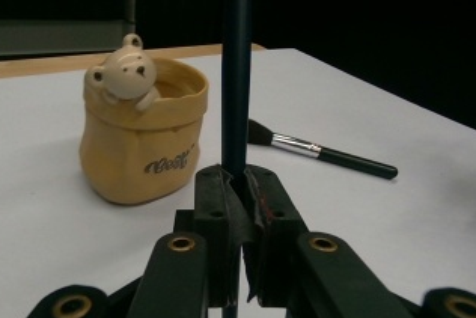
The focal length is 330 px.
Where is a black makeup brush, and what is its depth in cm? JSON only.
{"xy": [262, 136], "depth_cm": 30.6}
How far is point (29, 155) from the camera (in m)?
0.247
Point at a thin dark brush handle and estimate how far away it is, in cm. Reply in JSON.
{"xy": [330, 155], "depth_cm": 30.3}
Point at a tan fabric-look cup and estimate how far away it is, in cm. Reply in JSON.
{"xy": [139, 145], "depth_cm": 19.3}
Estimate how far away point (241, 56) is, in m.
0.078
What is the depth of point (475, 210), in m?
0.288
